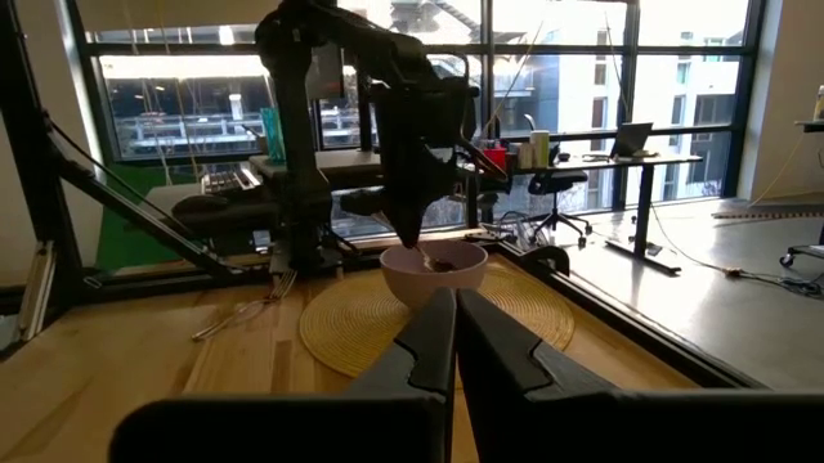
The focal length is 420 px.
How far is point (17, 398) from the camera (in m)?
0.423
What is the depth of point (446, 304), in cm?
9.4
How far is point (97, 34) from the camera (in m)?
2.861
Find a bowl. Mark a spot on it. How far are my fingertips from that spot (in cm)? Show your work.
Where the fingertips would meet: at (460, 304), depth ≈ 10.9 cm
Bowl: at (413, 282), depth ≈ 52.4 cm
Forward = object depth − fingertip depth = 52.4 − 10.9 = 41.5 cm
Right of the fingertips ≈ -1.8 cm
Down from the fingertips ≈ 4.3 cm
Distance = √(forward² + right² + down²) = √(41.5² + (-1.8)² + 4.3²) = 41.8 cm
